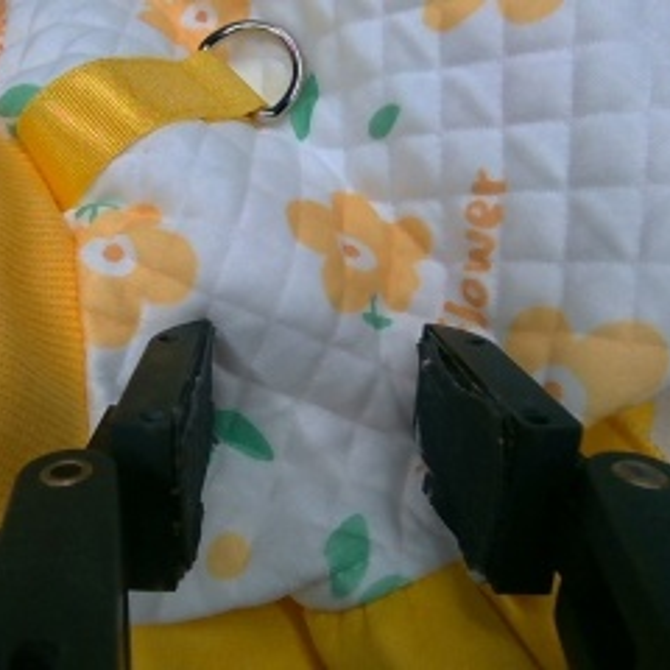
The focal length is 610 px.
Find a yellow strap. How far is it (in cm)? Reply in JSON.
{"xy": [121, 96], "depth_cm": 9.8}
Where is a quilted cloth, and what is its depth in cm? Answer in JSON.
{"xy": [548, 174], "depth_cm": 9.3}
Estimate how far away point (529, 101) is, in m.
0.09
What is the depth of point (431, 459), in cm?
8.8
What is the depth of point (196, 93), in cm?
10.4
